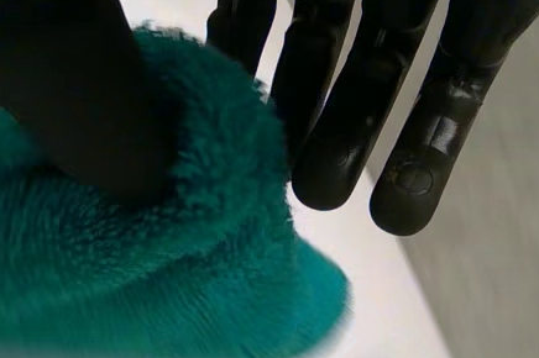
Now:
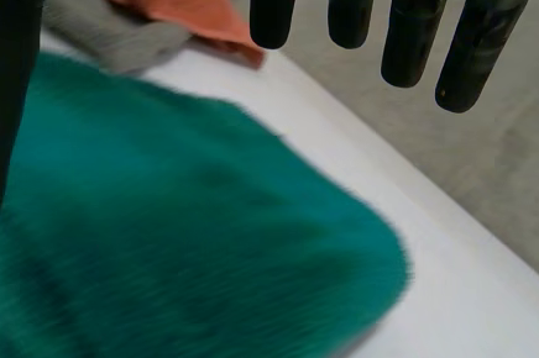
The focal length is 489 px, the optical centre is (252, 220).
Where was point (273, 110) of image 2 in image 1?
out of view
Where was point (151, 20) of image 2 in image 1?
out of view
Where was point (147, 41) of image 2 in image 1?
out of view
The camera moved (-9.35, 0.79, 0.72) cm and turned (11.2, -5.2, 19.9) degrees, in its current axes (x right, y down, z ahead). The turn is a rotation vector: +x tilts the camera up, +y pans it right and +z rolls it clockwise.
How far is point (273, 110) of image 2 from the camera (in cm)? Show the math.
In image 1: out of view, so can't triangulate
Depth ~ 52.4 cm
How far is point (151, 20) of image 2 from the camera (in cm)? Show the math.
In image 1: out of view, so can't triangulate
Depth ~ 47.1 cm
